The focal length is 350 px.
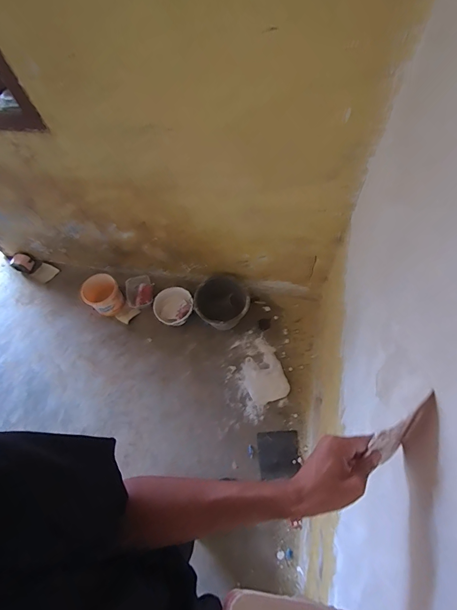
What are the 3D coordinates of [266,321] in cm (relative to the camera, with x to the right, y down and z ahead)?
(18.3, 7.9, 167.4)

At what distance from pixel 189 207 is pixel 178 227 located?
0.480ft

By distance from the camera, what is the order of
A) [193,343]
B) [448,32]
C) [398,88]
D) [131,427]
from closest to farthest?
[448,32]
[398,88]
[131,427]
[193,343]

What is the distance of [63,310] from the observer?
1778 millimetres

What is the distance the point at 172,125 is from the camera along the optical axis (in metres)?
0.996

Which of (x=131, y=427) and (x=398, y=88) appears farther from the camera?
(x=131, y=427)

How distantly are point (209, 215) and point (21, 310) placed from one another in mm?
1210

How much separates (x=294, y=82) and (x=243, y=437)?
1.247 m

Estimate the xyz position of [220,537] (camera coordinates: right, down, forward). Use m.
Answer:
(-0.031, 0.884, 1.324)

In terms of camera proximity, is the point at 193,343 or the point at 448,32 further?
the point at 193,343

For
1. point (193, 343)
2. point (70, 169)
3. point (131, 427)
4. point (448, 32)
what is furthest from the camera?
point (193, 343)

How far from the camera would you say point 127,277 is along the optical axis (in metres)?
1.857

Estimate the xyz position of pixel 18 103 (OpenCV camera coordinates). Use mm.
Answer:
(-654, -626, 1064)

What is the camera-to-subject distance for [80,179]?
1.298m

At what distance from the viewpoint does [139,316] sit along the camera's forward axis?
1719 millimetres

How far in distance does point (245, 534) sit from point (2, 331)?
4.865 feet

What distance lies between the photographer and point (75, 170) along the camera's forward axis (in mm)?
1265

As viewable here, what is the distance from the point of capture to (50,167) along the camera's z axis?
4.187 feet

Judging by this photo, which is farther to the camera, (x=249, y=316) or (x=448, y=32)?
(x=249, y=316)

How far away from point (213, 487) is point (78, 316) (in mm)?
1517

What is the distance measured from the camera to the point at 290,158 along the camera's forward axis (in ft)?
3.329

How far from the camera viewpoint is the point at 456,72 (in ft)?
2.424

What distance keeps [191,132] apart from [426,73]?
58.9 cm
